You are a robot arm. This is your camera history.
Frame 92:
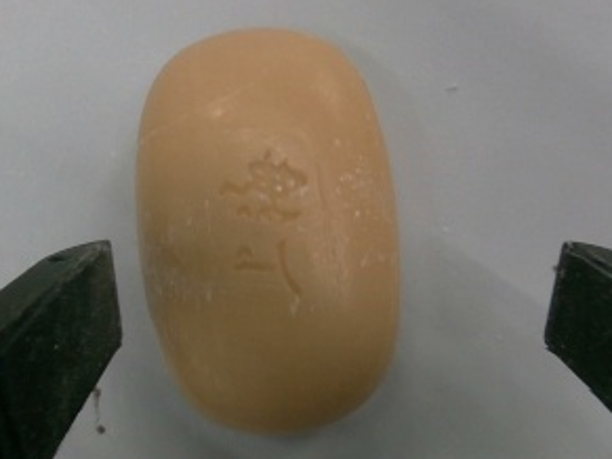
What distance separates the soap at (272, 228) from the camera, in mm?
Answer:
90 millimeters
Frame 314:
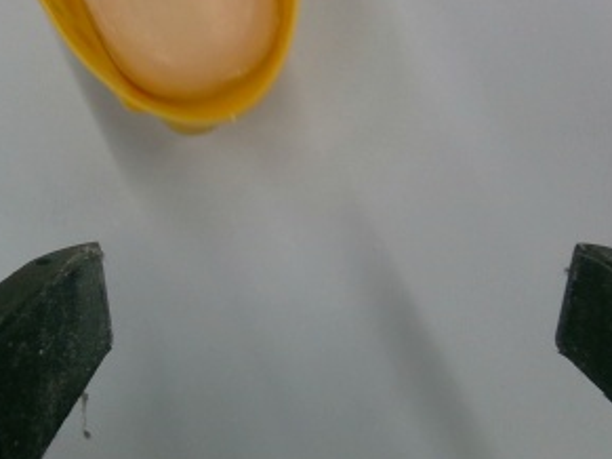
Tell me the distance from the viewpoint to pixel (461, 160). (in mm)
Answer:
172 millimeters
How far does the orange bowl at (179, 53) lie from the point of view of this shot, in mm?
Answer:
132 millimeters
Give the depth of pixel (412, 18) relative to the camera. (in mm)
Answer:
179 millimeters
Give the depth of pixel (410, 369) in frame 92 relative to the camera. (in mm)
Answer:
118 millimeters
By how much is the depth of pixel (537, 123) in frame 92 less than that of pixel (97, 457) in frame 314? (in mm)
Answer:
44 millimeters
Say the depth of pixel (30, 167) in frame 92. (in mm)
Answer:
115 millimeters
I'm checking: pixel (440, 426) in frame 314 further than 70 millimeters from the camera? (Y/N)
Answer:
Y
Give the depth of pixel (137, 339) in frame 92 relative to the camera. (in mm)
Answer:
116 millimeters
